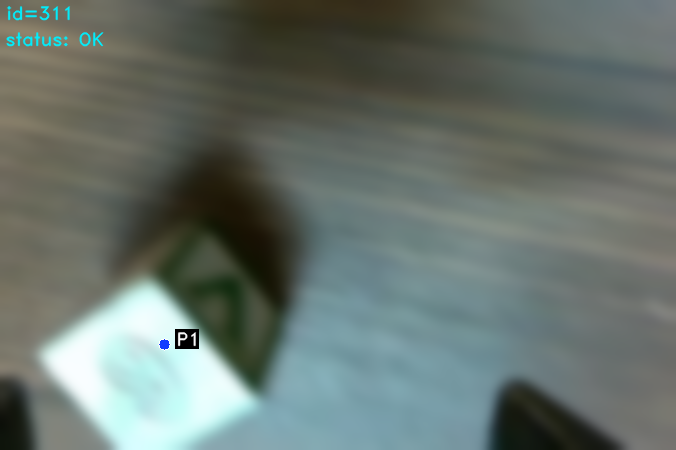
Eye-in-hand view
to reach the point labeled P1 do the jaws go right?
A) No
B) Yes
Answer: A)
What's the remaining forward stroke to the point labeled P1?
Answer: 2.0 centimetres
